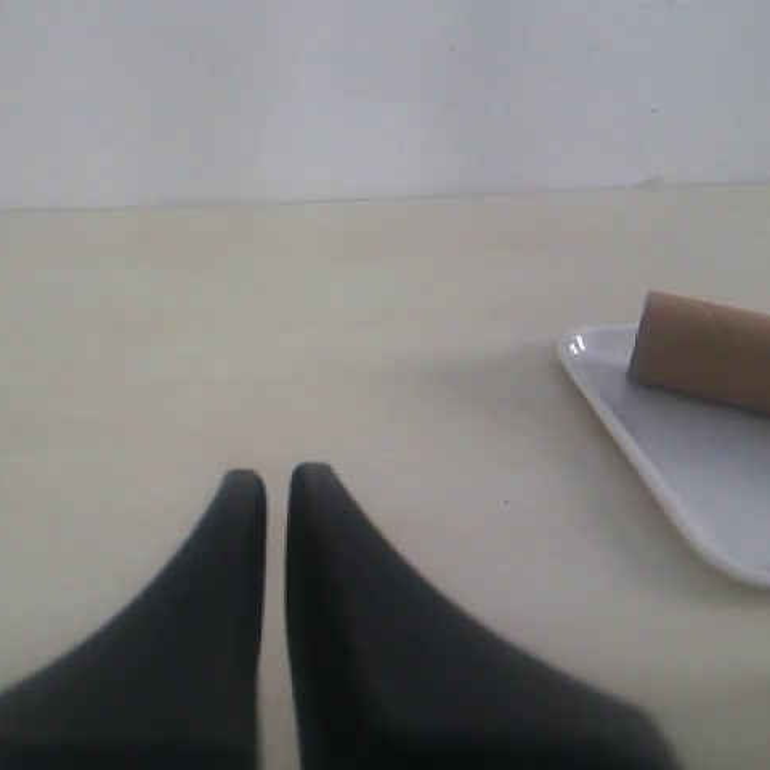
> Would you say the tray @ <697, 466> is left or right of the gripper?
Right.
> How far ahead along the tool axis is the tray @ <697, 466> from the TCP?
0.242 m.
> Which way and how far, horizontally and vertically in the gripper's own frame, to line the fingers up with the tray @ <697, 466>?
0.203 m right, 0.117 m down.
